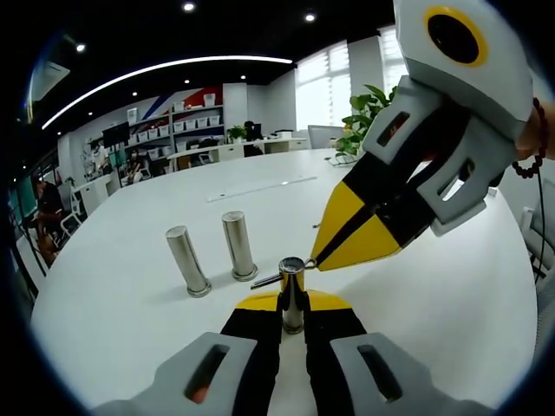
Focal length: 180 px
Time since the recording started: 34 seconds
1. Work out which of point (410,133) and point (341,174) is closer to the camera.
point (410,133)
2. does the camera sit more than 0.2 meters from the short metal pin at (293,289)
no
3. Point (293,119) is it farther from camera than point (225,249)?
yes
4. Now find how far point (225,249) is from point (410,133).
around 0.213 meters
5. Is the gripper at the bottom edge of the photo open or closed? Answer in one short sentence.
It is closed around something.
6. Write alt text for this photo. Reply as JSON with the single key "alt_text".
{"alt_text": "Two grippers with yellow tips work over a white table with shiny metal cylinders, in an office with shelves and a leafy plant."}
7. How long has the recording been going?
34 seconds
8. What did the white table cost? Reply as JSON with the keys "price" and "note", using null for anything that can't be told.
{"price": null, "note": "The photo can't show what the table cost."}
